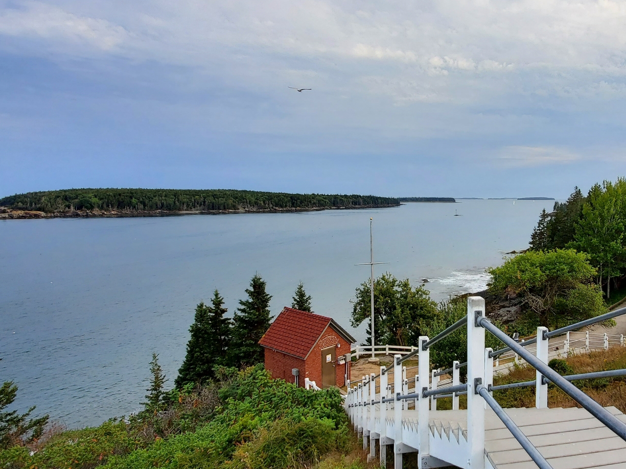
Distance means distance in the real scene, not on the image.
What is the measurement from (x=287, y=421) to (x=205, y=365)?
62.2 ft

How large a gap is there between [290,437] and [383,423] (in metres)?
2.74

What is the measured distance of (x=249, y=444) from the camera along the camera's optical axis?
8.65 meters

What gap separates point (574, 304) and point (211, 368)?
20805 millimetres

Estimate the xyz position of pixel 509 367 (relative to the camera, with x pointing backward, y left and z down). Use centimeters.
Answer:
(-1547, -686, 465)

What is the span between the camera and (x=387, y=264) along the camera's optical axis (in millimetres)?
55726

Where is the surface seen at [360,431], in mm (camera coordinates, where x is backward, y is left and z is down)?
(-8547, -926, 3499)

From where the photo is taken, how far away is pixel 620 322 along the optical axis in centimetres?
2713

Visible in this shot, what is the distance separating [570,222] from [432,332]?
32466mm

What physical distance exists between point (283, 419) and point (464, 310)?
1973 centimetres

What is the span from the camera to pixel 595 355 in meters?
11.7

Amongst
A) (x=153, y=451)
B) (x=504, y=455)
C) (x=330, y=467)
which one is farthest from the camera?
(x=153, y=451)

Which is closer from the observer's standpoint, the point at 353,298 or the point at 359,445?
the point at 359,445

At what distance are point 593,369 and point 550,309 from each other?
20.4 meters

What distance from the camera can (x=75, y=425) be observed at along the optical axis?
21946 millimetres

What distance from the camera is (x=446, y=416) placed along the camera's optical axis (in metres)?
4.83

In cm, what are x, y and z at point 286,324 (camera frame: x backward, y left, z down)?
(-2209, 89, 400)

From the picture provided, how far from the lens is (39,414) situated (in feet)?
77.1

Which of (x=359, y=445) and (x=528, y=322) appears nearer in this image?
(x=359, y=445)

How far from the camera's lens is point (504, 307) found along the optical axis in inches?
1341

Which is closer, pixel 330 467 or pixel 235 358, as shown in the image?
pixel 330 467

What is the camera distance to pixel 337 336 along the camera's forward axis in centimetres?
2103

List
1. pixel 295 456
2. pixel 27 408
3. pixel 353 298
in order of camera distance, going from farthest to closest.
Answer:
pixel 353 298
pixel 27 408
pixel 295 456
